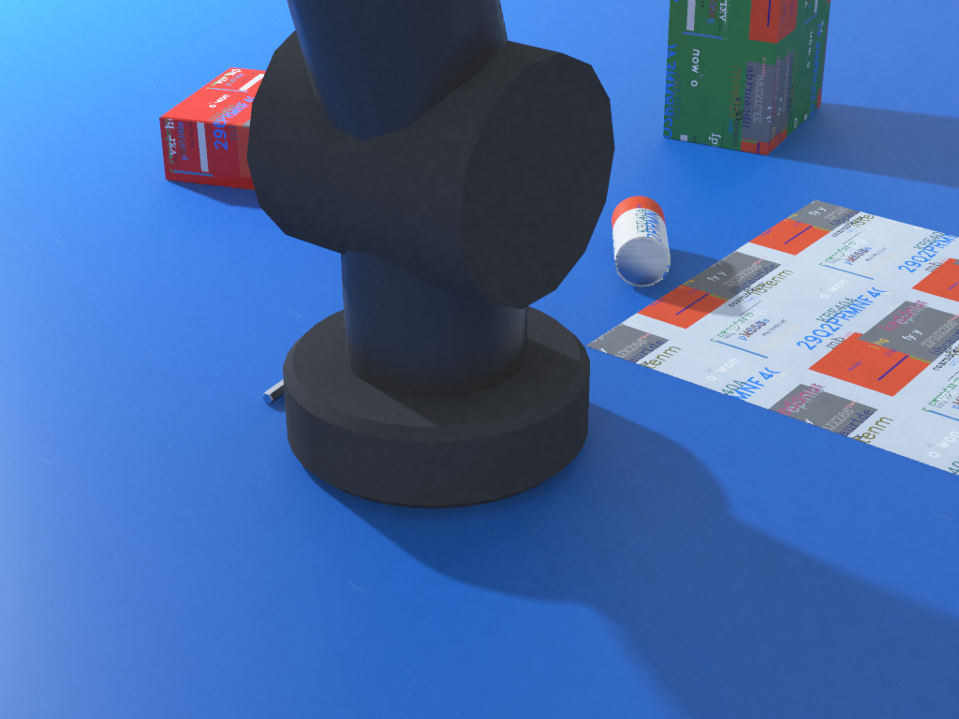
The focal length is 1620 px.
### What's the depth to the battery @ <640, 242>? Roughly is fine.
753 millimetres

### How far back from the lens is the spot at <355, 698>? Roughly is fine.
504 millimetres

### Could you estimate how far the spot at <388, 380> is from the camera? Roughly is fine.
603 millimetres

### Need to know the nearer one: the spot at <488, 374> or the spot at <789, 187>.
The spot at <488, 374>

